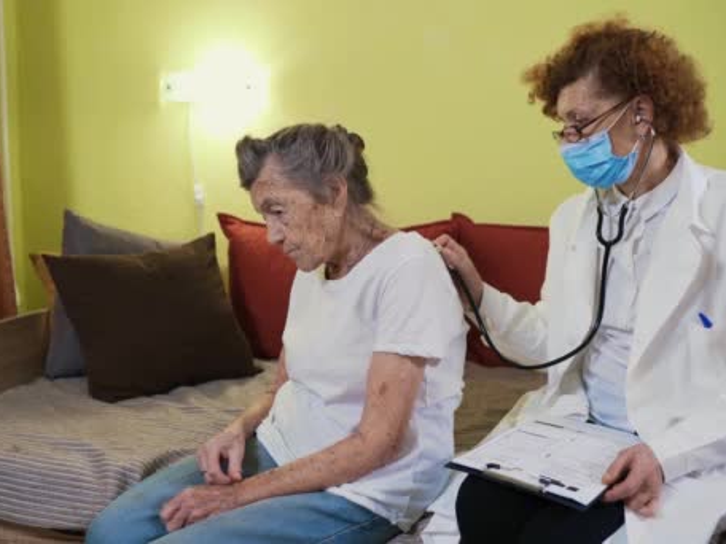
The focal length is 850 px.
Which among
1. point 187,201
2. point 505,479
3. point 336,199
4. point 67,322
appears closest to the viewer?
point 505,479

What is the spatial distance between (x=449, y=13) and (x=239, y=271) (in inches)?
38.9

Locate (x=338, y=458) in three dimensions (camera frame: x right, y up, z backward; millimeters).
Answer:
(-38, -294, -1343)

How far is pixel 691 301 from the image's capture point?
134cm

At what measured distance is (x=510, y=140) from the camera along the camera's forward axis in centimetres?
255

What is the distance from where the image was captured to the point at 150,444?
182 cm

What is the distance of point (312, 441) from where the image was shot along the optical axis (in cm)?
147

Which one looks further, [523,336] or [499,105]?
[499,105]

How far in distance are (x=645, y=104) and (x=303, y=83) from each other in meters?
1.51

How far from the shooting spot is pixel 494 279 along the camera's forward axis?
2.29 meters

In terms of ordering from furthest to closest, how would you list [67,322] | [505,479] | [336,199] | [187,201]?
[187,201]
[67,322]
[336,199]
[505,479]

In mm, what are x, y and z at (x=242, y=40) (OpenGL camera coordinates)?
(-386, 746, -2768)

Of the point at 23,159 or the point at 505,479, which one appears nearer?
the point at 505,479

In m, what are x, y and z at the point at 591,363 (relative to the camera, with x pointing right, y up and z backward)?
(0.41, -0.16, -1.52)

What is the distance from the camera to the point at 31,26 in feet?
9.70

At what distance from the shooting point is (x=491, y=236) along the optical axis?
2.33 metres

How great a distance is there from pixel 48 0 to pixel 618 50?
7.16 ft

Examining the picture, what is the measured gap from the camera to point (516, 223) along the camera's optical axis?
8.48 feet

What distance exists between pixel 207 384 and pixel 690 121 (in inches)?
53.9

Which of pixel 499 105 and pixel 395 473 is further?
pixel 499 105

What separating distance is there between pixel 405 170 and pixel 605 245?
4.15ft

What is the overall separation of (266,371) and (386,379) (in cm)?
108

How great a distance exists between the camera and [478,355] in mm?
2346
